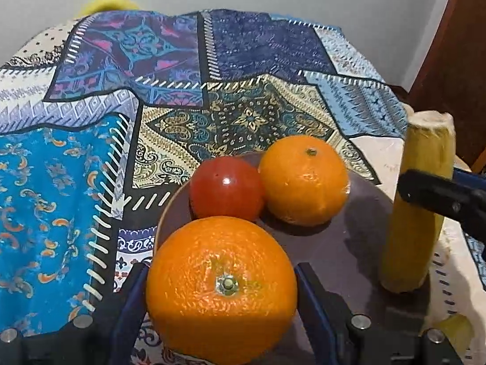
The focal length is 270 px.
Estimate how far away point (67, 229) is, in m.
0.168
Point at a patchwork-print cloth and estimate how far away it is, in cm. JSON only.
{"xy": [14, 195], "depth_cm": 15.8}
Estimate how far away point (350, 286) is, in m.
0.162
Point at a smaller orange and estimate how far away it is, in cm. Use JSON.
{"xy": [303, 180], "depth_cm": 16.3}
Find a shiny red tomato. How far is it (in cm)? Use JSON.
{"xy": [225, 188], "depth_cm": 15.9}
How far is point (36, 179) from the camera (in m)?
0.180
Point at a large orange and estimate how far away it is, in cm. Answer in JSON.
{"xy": [220, 289], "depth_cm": 8.4}
